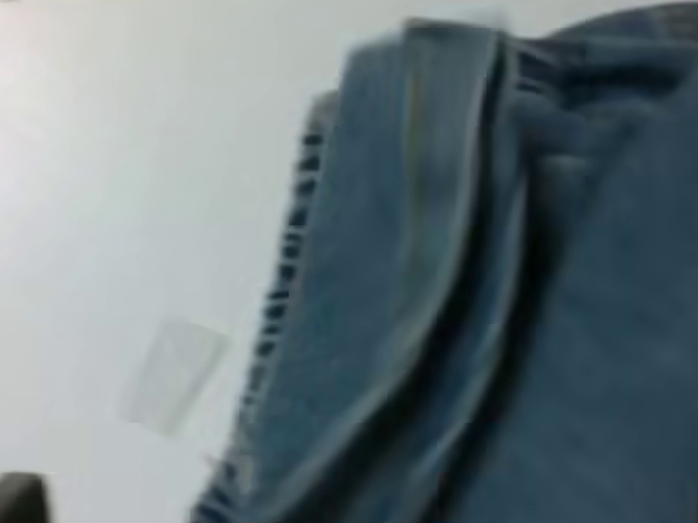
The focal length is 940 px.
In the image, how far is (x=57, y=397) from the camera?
228 millimetres

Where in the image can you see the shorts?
[539, 330]

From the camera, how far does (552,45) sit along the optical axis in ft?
0.703

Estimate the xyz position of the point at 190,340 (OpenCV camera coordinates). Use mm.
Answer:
(-39, 19, 229)

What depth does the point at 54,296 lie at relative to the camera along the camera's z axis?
0.752 ft

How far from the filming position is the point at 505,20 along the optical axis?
23.5 centimetres

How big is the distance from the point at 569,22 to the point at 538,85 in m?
0.035

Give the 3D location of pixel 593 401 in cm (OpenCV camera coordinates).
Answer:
(5.0, 2.9, 19.2)

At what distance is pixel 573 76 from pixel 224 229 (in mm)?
88

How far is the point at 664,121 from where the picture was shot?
19.6 cm

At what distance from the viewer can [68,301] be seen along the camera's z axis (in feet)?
0.752

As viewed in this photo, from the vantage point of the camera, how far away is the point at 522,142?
0.203 m

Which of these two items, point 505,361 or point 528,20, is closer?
point 505,361

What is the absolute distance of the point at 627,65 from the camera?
0.686ft

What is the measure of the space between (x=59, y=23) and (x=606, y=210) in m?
0.135

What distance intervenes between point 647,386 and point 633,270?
0.078 feet
